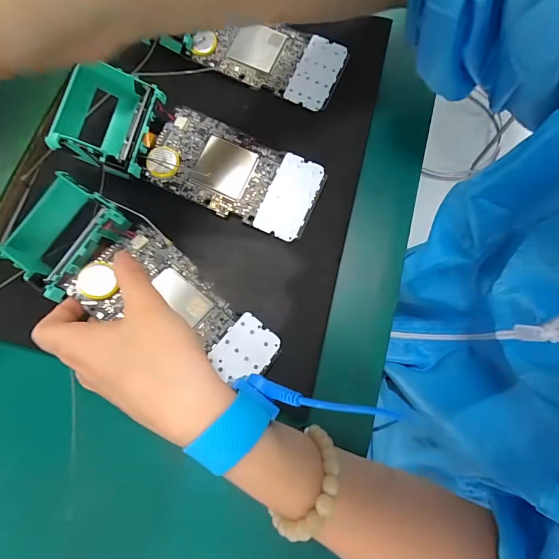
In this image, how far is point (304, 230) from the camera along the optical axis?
262mm

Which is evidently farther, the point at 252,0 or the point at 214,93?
the point at 214,93

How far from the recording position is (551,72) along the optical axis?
19.7cm

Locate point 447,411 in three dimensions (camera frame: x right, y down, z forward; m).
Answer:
(0.132, 0.104, 0.274)

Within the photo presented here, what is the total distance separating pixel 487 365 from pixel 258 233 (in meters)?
0.236

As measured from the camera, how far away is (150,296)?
0.186m

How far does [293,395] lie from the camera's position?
15.7 centimetres

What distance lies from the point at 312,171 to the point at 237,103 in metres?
0.091

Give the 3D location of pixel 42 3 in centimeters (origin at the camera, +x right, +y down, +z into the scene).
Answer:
(-10.0, -11.7, 14.6)

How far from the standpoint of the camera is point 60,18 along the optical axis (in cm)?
15.3

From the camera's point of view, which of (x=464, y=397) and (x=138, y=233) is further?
(x=464, y=397)

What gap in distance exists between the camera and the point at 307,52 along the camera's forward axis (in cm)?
29.3

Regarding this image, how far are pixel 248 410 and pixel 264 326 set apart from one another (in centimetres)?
8.2

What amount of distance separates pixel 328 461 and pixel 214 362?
0.301 ft

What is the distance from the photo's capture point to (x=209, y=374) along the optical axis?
0.542 ft

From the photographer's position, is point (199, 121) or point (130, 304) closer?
point (130, 304)

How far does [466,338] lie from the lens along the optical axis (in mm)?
356

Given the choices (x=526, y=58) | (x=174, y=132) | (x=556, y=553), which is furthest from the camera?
(x=174, y=132)

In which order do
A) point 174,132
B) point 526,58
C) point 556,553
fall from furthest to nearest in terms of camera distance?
point 174,132
point 526,58
point 556,553

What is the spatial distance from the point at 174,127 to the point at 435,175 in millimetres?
1023

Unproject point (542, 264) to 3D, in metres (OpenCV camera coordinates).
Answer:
(0.191, -0.011, 0.252)

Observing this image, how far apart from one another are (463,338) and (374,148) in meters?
0.213

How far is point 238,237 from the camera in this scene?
26.1 cm
